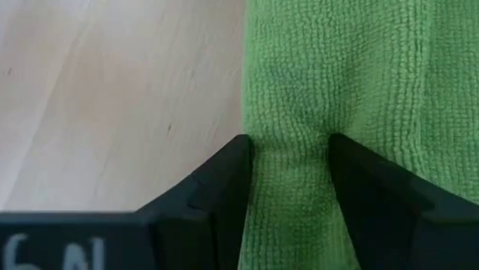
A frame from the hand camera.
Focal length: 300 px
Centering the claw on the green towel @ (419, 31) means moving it 43mm right and 43mm up.
